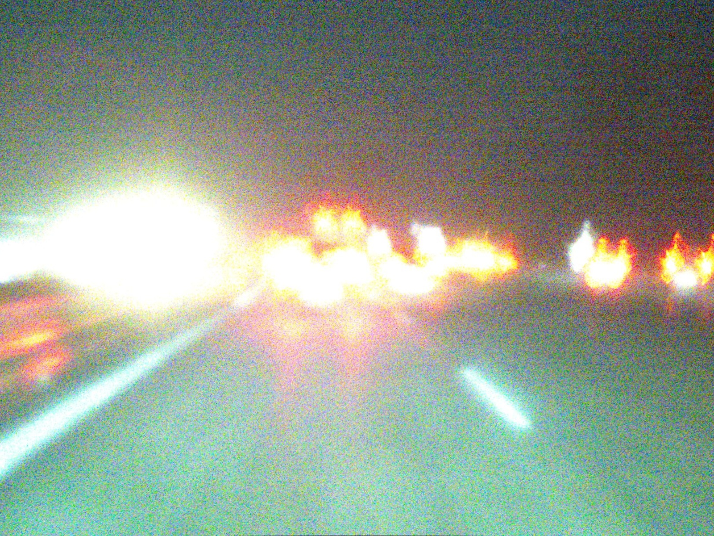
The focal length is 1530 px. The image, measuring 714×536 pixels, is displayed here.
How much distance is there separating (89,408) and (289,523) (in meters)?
6.33

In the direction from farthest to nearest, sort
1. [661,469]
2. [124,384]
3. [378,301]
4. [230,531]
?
[378,301], [124,384], [661,469], [230,531]

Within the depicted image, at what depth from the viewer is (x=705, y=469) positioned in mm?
10674

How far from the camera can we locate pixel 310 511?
354 inches

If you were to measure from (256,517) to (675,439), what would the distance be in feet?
15.6

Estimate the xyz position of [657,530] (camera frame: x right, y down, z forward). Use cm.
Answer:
(165, 143, 837)

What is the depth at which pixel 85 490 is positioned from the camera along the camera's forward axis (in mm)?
9532

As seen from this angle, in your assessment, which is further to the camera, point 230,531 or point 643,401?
point 643,401

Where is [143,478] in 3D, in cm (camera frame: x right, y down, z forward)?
(-142, 138, 1014)

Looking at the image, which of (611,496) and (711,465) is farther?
(711,465)

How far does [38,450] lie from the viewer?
11.6m

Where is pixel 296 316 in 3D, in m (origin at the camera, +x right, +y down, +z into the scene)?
(-1.24, 0.98, 31.42)

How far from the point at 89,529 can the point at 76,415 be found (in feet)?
17.5

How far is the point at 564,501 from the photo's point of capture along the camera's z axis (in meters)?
9.21

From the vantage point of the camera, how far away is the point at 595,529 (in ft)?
27.8

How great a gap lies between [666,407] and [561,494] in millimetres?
5627

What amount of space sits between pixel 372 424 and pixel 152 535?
16.5 feet

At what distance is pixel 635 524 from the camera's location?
28.3 feet

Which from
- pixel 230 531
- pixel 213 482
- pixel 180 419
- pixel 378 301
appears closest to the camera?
pixel 230 531

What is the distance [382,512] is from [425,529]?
23.4 inches

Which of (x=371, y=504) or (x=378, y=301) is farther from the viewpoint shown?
(x=378, y=301)

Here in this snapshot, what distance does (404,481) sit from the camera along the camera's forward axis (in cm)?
969

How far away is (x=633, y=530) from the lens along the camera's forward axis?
833cm
